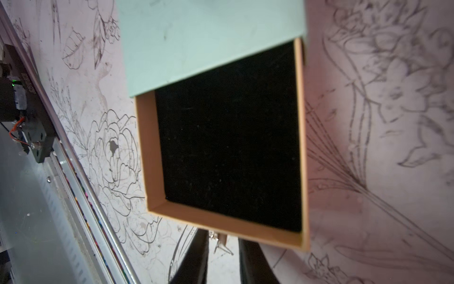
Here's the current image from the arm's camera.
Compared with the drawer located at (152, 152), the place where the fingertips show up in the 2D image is lower.
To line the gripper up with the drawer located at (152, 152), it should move 45 mm to the left and 37 mm up.
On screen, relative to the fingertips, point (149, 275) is lower.
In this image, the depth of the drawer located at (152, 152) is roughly 99 mm.
